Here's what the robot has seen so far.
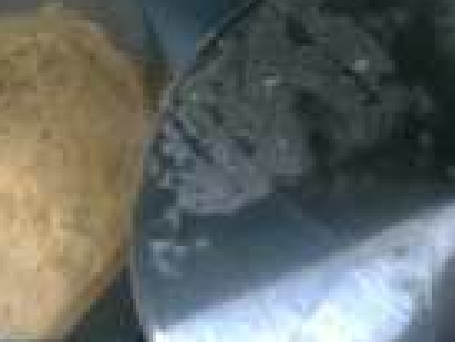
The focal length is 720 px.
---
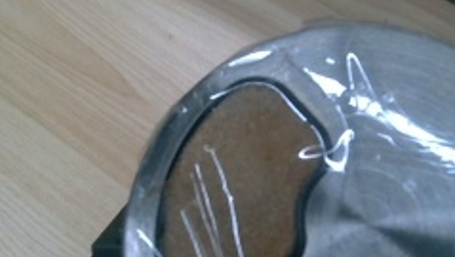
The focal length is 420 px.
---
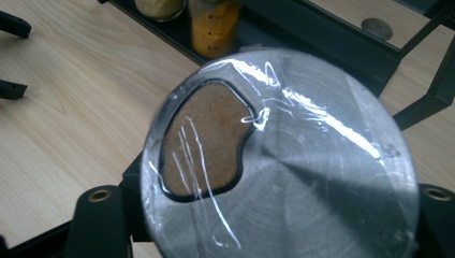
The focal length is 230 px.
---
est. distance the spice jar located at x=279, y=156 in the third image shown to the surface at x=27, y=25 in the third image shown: 0.364 meters
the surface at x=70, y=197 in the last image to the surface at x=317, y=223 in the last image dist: 0.238 meters
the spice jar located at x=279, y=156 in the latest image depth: 0.068 meters
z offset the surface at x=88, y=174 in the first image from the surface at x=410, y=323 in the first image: 0.067 meters
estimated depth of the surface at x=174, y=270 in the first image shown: 0.067 meters
